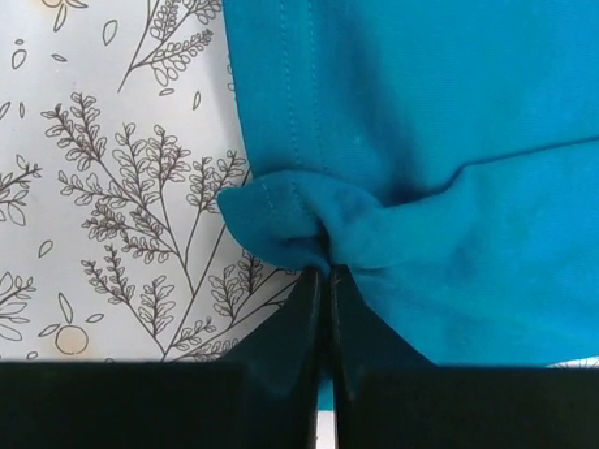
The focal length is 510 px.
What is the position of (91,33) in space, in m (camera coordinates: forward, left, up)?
(0.132, 0.053, 0.049)

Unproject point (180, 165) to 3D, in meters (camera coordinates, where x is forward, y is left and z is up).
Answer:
(0.143, 0.033, 0.016)

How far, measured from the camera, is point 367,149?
0.469 ft

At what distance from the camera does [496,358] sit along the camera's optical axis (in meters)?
0.160

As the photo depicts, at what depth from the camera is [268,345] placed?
8.8 cm

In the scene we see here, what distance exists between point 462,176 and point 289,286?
6.0 centimetres

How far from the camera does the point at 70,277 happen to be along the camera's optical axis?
0.147 m

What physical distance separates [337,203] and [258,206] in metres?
0.022

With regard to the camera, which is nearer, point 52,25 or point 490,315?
point 52,25

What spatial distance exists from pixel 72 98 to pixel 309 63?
63mm

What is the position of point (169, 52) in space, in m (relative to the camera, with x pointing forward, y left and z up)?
(0.135, 0.034, 0.045)

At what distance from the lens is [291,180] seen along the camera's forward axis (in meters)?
0.139

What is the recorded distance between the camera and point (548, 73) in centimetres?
14.2

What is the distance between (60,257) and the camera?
0.477ft

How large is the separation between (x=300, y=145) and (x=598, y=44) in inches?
3.63

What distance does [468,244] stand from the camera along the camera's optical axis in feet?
0.484

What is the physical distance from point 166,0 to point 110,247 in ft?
0.224

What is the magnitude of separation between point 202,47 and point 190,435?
121mm

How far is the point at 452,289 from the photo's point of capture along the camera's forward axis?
15.0 centimetres
